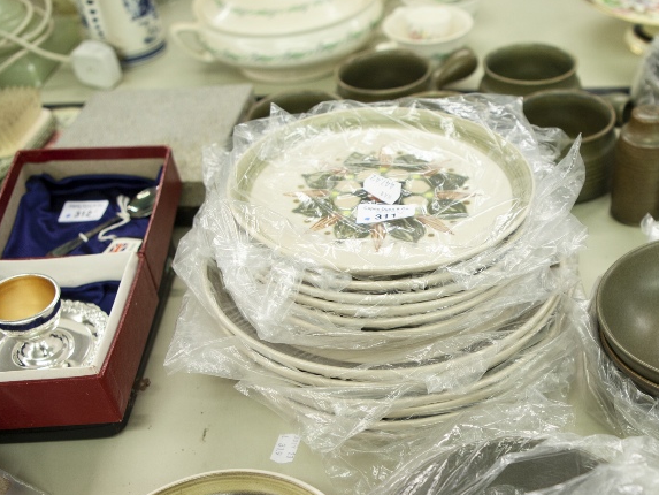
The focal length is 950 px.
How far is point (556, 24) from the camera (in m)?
1.006
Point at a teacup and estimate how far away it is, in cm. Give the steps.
Pixel: (399, 74)
Endpoints: (337, 82), (476, 65)
Apparent size = √((476 − 337)² + (82 − 65)²) = 140 px
True size ≈ 12.3 cm
Distance = focal length × true size / apparent size = 950 × 12.3 / 140 = 83.5 cm
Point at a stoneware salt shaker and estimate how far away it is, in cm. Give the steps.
Pixel: (642, 166)
Endpoints: (633, 225), (652, 104)
Apparent size = √((652 − 633)² + (225 − 104)²) = 122 px
True size ≈ 9.2 cm
Distance = focal length × true size / apparent size = 950 × 9.2 / 122 = 71.6 cm
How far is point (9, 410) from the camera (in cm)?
57.6
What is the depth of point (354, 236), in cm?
56.7
